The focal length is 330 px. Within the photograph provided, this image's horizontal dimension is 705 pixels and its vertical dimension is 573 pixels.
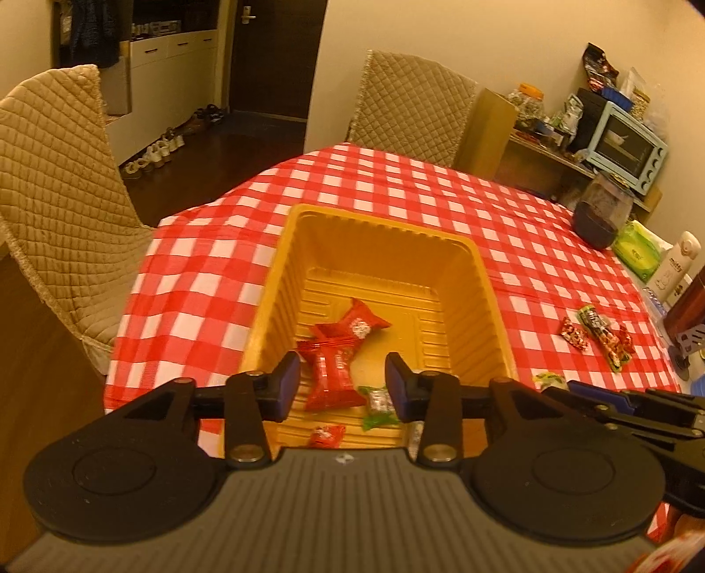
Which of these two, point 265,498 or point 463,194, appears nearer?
point 265,498

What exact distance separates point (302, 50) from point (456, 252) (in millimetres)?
2920

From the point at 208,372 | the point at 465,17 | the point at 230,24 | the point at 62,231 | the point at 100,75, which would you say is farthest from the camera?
the point at 230,24

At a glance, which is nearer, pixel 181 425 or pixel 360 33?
pixel 181 425

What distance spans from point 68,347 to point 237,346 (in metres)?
1.19

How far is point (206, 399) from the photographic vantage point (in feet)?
0.29

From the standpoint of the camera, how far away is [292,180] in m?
0.52

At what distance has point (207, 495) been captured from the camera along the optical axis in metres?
0.05

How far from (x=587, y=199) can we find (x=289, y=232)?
26.18 inches

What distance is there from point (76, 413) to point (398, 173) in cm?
124.0

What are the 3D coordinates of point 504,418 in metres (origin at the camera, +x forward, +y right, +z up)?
(0.070, 0.040, -0.035)

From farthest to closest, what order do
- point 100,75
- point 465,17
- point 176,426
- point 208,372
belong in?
point 100,75
point 465,17
point 208,372
point 176,426

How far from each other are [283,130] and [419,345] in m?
2.80

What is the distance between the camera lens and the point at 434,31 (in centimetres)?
105.3

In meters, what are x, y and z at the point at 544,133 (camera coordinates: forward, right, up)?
(1.026, 0.791, 0.569)

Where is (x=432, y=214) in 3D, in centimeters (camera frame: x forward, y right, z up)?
(51.9, 14.6, 10.5)

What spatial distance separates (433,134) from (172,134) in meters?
1.99

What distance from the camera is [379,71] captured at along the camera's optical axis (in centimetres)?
102.0

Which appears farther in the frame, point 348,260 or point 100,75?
point 100,75

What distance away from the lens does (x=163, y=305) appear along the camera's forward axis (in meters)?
0.32

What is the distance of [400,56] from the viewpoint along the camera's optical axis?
3.228 ft

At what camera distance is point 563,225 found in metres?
0.63

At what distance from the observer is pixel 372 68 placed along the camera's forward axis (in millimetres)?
1010
